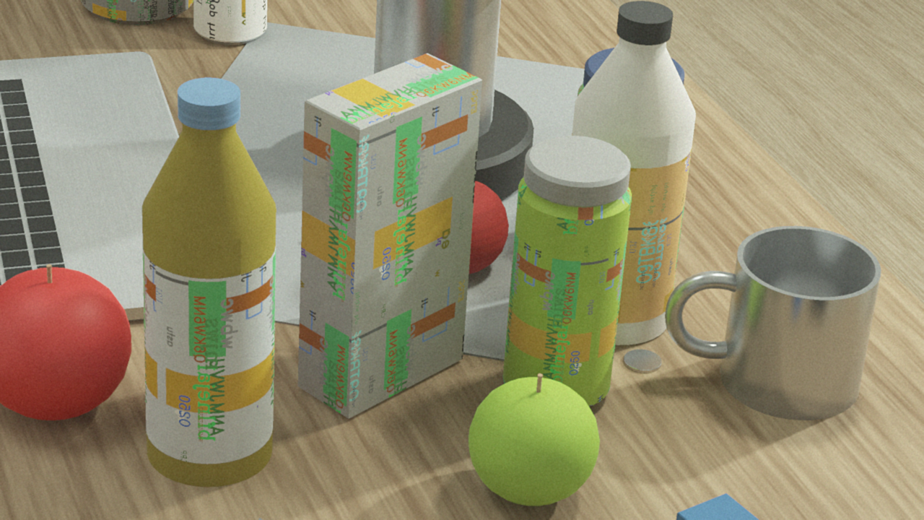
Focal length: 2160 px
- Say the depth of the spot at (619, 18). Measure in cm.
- 118 cm.
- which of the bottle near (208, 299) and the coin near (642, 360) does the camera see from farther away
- The coin.
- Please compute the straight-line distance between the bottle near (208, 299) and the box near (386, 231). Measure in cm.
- 12 cm.
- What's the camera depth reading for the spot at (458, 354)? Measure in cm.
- 122 cm.
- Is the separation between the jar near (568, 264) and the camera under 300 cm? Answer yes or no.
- Yes.
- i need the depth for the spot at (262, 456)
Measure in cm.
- 113 cm.
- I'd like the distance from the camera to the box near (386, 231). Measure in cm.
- 113 cm.
